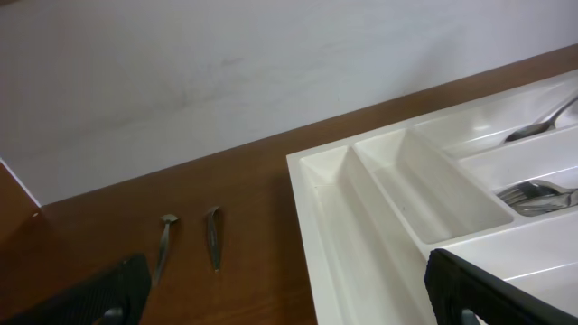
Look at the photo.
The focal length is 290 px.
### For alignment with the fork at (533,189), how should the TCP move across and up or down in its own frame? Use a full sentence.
The gripper should go 0.251 m to the right and 0.083 m down.

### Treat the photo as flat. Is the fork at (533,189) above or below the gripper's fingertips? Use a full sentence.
In the photo, the fork at (533,189) is above the gripper's fingertips.

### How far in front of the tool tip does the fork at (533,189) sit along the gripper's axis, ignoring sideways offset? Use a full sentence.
Projected onto the approach axis, the distance from the fingertips to the fork at (533,189) comes to 0.186 m.

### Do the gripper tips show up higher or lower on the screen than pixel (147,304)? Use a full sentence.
The gripper tips are higher in the 2D image.

